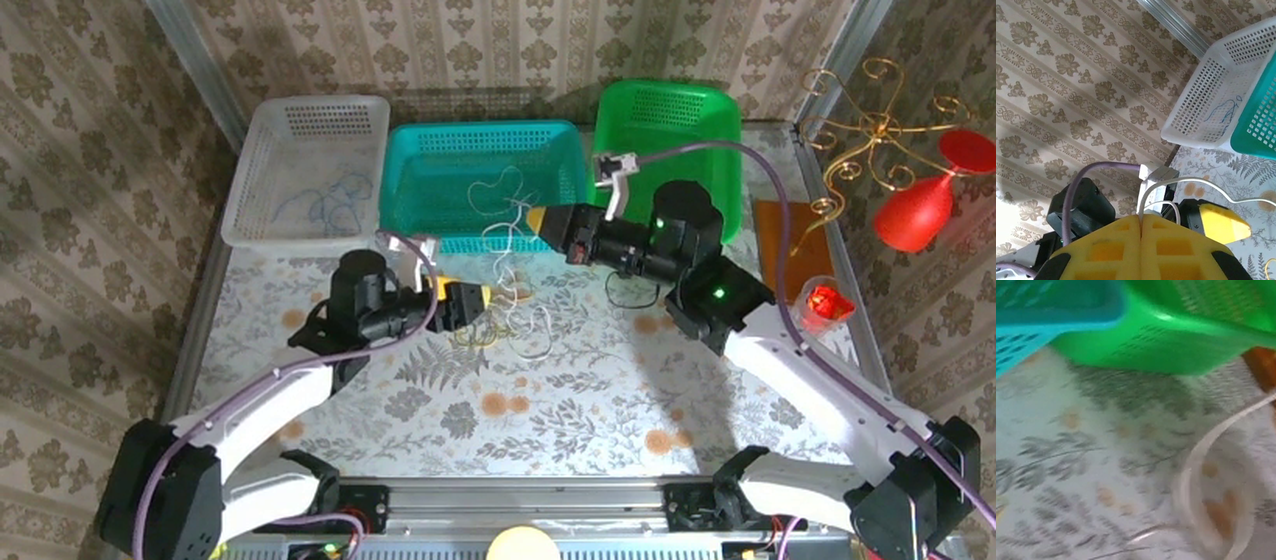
> How do the surface at (1143,453) and the surface at (997,479) compare, which is closer to the camera?
A. the surface at (1143,453)
B. the surface at (997,479)
B. the surface at (997,479)
> How do the surface at (1211,284) and the surface at (1155,528) compare, which is closer to the camera?
A. the surface at (1211,284)
B. the surface at (1155,528)
B. the surface at (1155,528)
> How do the surface at (996,319) and the surface at (1029,361) compare, which is closer to the camera?
A. the surface at (996,319)
B. the surface at (1029,361)
A. the surface at (996,319)
> Depth of the surface at (1037,486) from the viewer?
A. 0.573 m
B. 0.315 m
C. 0.173 m
B. 0.315 m
> Could you tell me how far apart the surface at (1037,486) and the surface at (1211,284) really are?
A. 0.461 m
B. 0.324 m
B. 0.324 m
> What is the true 3D distance from the surface at (1143,453) to the surface at (996,319)?
A. 0.204 m
B. 0.327 m
C. 0.127 m
D. 0.523 m
A. 0.204 m
> Work out how far the surface at (997,479) is from the surface at (1155,528).
A. 0.060 m
B. 0.479 m
C. 0.120 m
D. 0.240 m
C. 0.120 m
